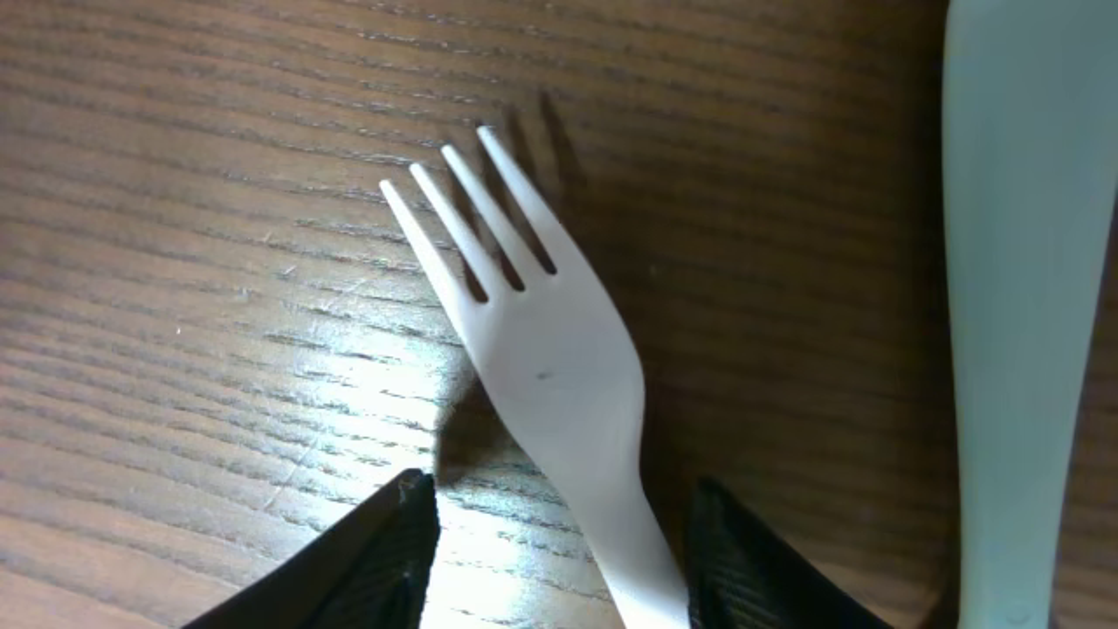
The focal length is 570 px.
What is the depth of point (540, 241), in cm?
9.2
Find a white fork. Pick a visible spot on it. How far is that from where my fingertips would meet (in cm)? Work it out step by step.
Where the fingertips would meet: pixel (552, 520), depth ≈ 9.5 cm
White fork: pixel (545, 334), depth ≈ 9.5 cm
Ahead = object depth − fingertip depth = 9.5 − 9.5 = 0.0 cm
Right of the fingertips ≈ -0.1 cm
Down from the fingertips ≈ -3.1 cm
Distance = √(ahead² + right² + down²) = √(0.0² + (-0.1)² + (-3.1)²) = 3.1 cm
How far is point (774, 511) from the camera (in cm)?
10.0
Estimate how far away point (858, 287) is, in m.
0.089
